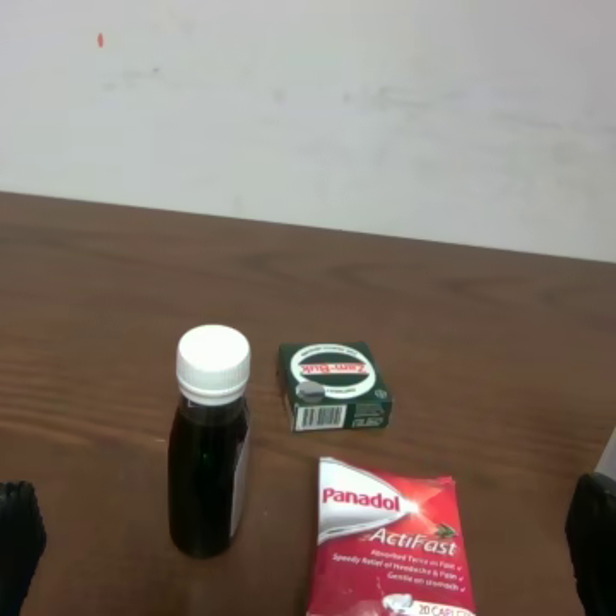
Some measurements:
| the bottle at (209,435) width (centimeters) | 3 |
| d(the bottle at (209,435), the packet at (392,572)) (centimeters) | 10 |
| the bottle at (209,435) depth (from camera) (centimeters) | 23 |
